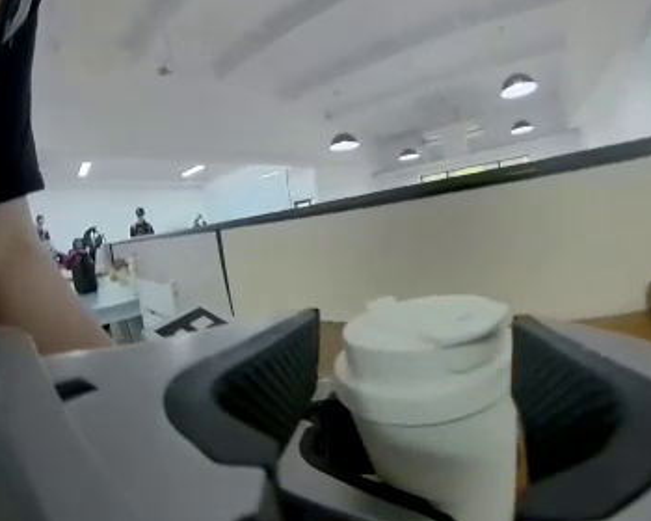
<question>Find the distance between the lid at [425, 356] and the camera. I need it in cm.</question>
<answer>approx. 9.9 cm</answer>
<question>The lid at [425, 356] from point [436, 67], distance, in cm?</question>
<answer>approx. 509.2 cm</answer>
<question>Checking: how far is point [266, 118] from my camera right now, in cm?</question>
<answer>approx. 523.0 cm</answer>
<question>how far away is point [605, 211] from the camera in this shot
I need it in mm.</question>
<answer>approx. 293 mm</answer>
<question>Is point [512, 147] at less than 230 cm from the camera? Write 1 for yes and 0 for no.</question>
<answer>0</answer>
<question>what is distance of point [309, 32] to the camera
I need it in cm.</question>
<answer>approx. 315.5 cm</answer>
